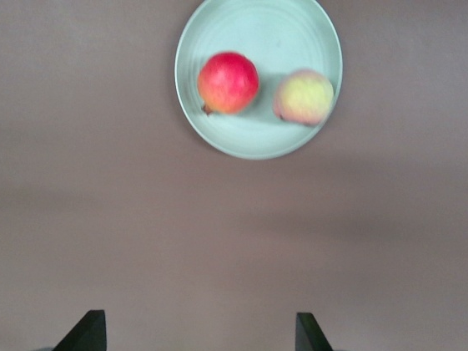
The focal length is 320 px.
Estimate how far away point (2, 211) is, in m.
0.532
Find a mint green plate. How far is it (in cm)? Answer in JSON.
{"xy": [286, 37], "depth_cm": 43.4}
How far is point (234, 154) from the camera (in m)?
0.479
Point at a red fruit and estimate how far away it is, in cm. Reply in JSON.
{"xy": [227, 81], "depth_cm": 39.0}
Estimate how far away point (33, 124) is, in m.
0.482
